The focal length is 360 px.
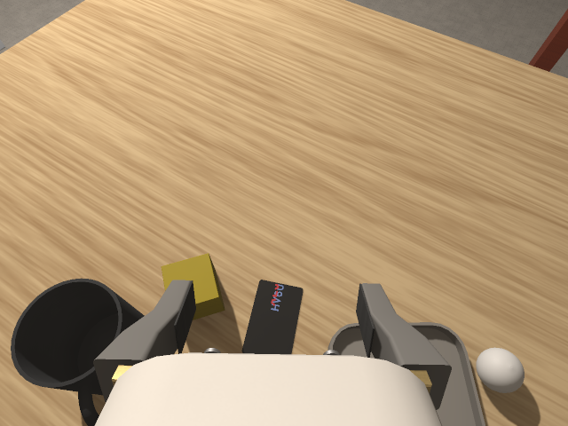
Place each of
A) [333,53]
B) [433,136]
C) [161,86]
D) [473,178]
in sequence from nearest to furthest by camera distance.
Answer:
[473,178] → [433,136] → [161,86] → [333,53]

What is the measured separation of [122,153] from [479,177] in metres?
0.52

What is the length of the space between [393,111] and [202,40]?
1.206ft

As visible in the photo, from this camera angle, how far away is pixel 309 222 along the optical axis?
0.48 metres

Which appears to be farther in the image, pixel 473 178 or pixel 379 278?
pixel 473 178

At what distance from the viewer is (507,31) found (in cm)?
199.7

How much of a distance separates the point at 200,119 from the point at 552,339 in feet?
1.79

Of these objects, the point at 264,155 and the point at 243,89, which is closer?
the point at 264,155

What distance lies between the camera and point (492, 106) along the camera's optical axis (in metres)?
0.59

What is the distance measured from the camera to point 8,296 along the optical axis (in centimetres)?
42.2

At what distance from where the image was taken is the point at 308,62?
0.64 m

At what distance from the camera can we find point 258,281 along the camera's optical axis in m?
0.44

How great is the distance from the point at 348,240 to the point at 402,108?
25.9 centimetres

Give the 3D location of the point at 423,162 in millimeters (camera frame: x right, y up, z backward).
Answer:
(205, 74, -530)

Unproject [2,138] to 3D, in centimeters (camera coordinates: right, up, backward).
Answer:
(-42.0, 11.2, -53.9)

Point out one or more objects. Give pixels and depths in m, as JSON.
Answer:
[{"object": "cube", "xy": [201, 282], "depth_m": 0.380}, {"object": "mug", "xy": [70, 337], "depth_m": 0.372}, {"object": "card", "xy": [273, 319], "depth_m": 0.413}, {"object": "ball", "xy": [500, 370], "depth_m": 0.354}]

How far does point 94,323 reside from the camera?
401 mm

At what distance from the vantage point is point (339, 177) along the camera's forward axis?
1.687ft
